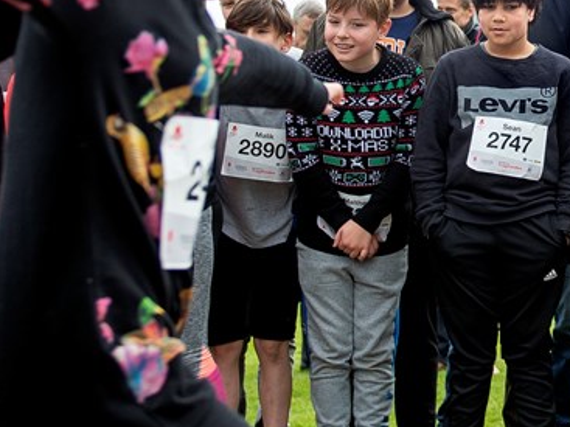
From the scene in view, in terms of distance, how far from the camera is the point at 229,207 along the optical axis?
20.5 feet

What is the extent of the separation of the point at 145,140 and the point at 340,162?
12.7ft

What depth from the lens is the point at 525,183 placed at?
5.84 m

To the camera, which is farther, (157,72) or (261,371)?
(261,371)

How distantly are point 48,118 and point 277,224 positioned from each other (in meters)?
3.96

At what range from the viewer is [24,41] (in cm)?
235

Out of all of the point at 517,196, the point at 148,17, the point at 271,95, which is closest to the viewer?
the point at 148,17

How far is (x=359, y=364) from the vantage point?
20.0ft

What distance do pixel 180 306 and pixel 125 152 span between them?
31 centimetres

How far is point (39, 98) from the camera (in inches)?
89.9

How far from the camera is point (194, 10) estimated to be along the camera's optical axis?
238 centimetres

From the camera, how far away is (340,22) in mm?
6033

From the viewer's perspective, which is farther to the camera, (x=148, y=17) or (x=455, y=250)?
(x=455, y=250)

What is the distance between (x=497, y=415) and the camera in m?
8.24

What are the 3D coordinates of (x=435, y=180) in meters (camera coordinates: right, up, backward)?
(0.61, 0.13, -5.92)

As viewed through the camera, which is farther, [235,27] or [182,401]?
[235,27]

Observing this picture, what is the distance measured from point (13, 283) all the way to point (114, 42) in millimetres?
396

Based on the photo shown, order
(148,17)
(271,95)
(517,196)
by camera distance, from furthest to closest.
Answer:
(517,196) → (271,95) → (148,17)

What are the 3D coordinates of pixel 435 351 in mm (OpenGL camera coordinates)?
(667, -613, -6493)

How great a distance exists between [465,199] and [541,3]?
3.15ft

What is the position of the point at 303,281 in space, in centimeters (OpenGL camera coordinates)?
(8, -29, -619)

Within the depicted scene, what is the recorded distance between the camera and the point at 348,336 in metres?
6.14

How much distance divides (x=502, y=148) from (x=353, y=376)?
1151 mm
